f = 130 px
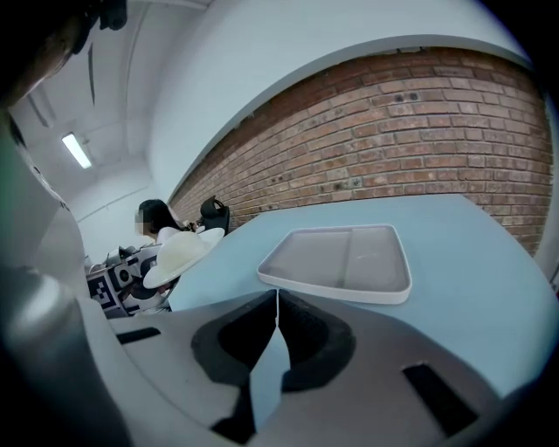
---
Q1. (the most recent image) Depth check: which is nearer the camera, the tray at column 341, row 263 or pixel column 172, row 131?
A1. tray at column 341, row 263

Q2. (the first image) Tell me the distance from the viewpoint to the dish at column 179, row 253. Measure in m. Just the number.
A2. 0.160

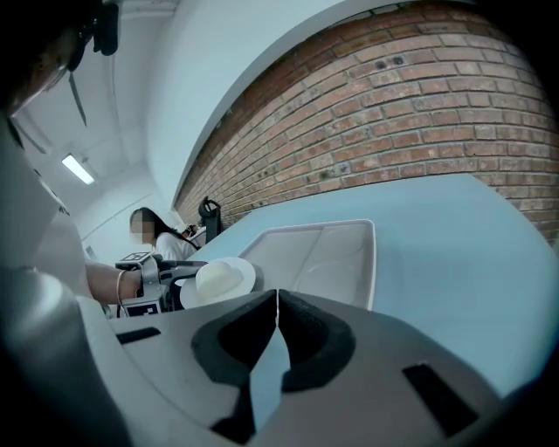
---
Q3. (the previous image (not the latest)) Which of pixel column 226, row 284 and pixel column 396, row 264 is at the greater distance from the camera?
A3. pixel column 226, row 284

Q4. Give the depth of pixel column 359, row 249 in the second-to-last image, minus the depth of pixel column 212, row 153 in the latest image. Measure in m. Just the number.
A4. -0.708

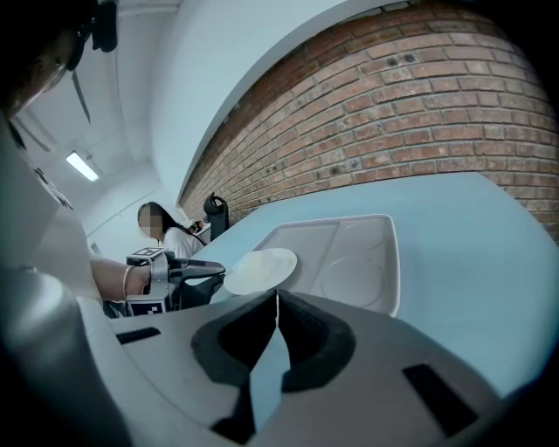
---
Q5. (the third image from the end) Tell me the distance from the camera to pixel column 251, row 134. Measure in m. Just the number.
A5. 0.796

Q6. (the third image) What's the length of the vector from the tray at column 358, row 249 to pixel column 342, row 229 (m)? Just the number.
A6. 0.077

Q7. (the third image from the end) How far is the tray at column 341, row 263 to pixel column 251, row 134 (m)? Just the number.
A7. 0.941

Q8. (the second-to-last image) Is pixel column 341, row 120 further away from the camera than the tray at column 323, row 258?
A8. yep

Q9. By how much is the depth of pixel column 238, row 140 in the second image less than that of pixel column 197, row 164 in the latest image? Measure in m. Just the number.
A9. 0.573

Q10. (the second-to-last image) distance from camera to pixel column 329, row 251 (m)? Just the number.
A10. 0.233

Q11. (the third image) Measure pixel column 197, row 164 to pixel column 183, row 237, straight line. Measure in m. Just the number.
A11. 1.074

